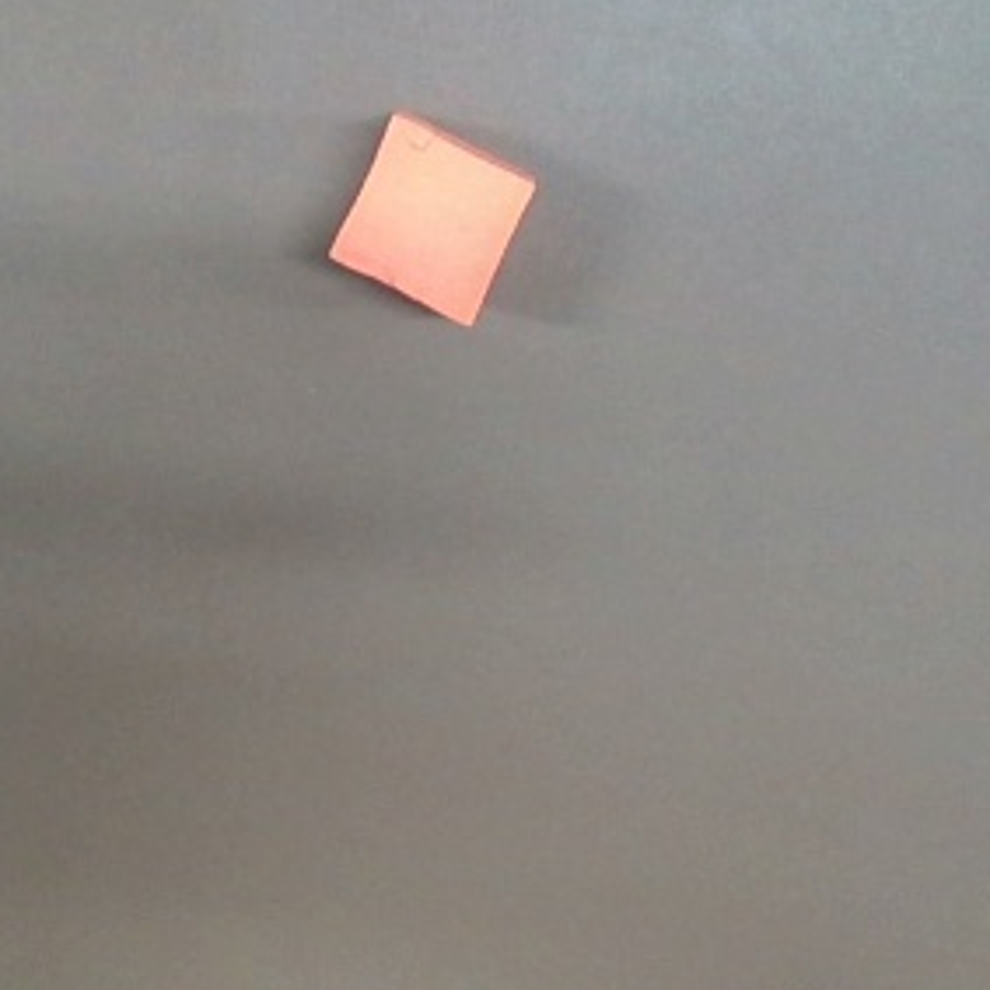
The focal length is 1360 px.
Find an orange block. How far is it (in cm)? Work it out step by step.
Location: (432, 222)
Endpoints: (400, 292), (466, 145)
Span in pixels = √((466 − 400)² + (292 − 145)²) = 161 px
Physical span ≈ 6.1 cm
Distance = focal length × physical span ÷ span in pixels = 1360 × 6.1 ÷ 161 = 51.5 cm
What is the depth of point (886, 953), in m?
0.66
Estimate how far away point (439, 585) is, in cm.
61.7
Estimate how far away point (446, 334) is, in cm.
58.2
